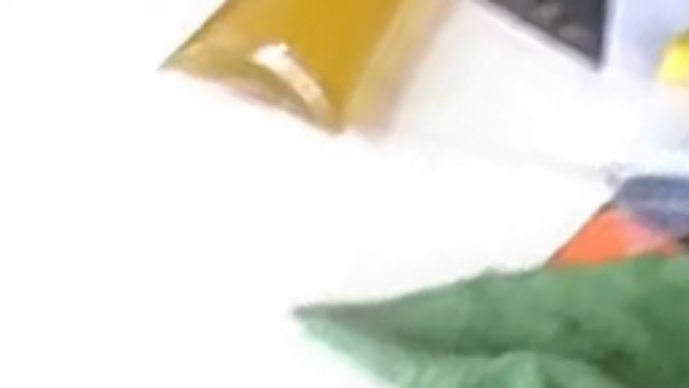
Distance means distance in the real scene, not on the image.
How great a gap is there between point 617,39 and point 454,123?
0.105 meters

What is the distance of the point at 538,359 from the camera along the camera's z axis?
2.333 ft

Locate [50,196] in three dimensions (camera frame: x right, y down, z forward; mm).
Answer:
(-151, 1, 811)

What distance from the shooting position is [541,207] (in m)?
0.813

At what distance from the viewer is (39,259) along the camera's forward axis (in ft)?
2.610

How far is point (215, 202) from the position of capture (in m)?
0.794

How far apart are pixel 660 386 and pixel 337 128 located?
21.0 cm

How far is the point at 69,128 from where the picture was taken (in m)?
0.824

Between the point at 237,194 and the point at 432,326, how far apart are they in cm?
12.2

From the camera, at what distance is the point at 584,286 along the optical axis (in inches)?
30.62

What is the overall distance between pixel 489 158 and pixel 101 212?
0.204 m

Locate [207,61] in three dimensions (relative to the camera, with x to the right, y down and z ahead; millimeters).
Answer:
(-74, -71, 845)

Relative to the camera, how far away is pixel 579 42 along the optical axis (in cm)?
90.9

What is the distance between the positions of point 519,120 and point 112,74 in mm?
221

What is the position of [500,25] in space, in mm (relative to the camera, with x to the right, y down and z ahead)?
(89, -96, 903)

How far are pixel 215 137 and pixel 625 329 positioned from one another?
0.227 m

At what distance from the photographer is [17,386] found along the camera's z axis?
0.762m

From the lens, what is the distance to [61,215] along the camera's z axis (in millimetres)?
805
